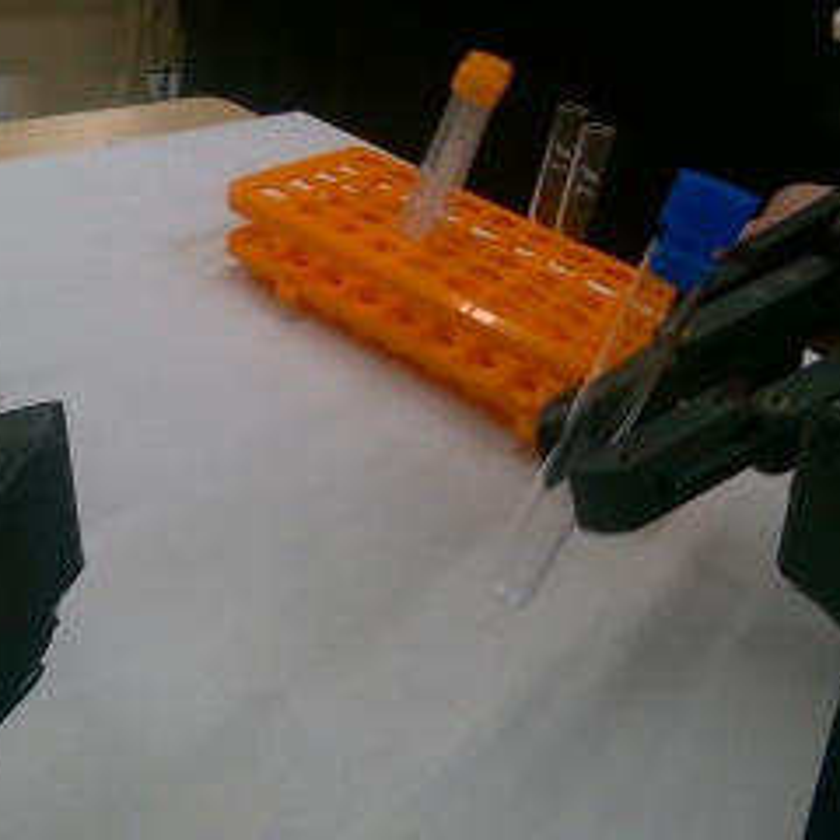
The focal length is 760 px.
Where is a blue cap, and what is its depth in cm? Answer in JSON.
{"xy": [708, 208], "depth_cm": 16.9}
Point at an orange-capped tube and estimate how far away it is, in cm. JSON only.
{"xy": [481, 78], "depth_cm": 32.0}
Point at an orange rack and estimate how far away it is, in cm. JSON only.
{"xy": [488, 302], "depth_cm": 33.8}
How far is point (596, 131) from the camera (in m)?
0.34
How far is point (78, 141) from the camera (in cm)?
55.3
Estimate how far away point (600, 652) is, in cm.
25.9
